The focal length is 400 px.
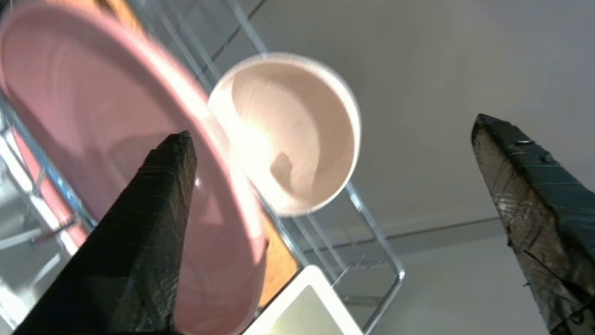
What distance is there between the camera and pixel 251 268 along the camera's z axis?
0.19m

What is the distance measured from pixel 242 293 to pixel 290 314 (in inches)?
4.38

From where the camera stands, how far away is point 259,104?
11.64 inches

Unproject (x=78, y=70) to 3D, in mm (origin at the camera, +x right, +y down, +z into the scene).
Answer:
(-112, -50, 203)

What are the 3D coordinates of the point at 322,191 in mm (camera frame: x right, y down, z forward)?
(18, 17, 285)

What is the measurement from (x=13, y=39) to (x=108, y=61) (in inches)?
2.64

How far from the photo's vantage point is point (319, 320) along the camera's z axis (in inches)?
11.69

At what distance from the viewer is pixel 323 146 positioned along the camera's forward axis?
28.5cm

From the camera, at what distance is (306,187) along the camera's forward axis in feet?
0.95

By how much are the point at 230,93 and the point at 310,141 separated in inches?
2.72

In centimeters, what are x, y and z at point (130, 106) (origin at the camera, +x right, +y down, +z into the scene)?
(-8.3, -3.0, 19.7)

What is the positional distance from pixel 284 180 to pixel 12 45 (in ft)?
0.60

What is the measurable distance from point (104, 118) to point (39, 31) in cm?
5.1

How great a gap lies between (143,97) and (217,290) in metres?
0.11

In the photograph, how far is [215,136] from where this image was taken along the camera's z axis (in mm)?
160

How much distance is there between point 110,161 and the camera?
0.23 m

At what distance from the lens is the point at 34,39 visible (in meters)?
0.20

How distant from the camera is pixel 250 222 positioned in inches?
6.73
